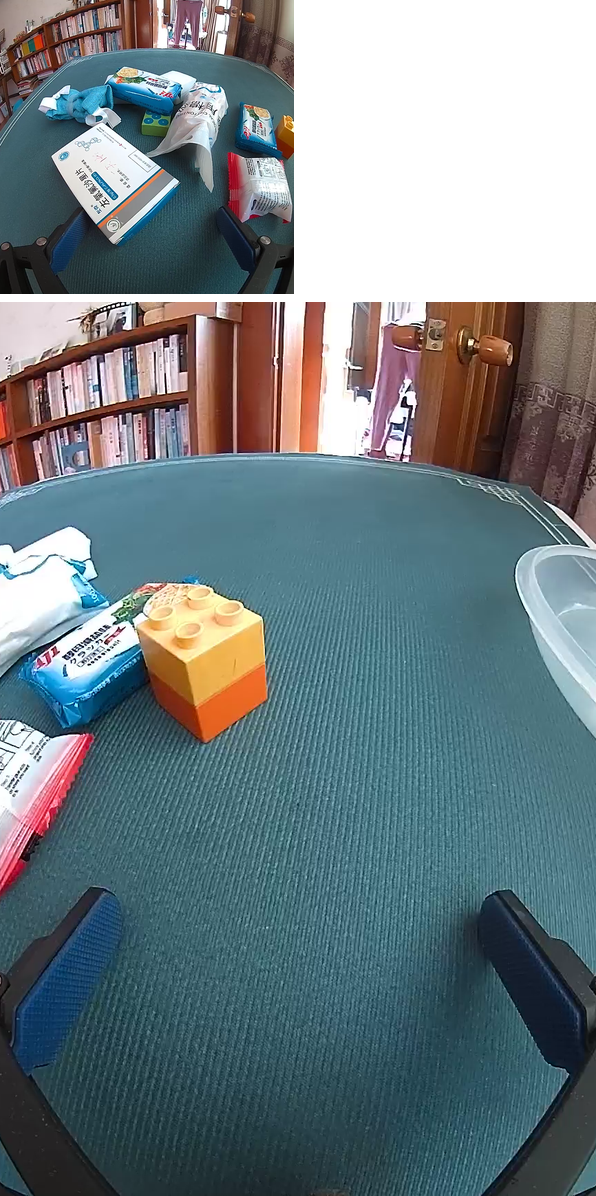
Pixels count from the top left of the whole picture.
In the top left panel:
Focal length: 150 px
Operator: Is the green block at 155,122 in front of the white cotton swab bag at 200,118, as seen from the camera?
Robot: nope
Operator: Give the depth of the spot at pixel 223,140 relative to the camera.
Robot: Close to 16 centimeters.
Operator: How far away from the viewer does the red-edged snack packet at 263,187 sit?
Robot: Its depth is about 9 centimeters.
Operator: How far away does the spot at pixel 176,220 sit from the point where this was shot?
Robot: The depth is 10 centimeters.
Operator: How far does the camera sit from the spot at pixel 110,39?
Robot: Approximately 103 centimeters.
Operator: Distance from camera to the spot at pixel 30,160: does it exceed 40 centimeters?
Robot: nope
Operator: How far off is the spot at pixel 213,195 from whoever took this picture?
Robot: 11 centimeters or so.
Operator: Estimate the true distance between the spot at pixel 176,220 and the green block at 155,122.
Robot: It comes to 10 centimeters.
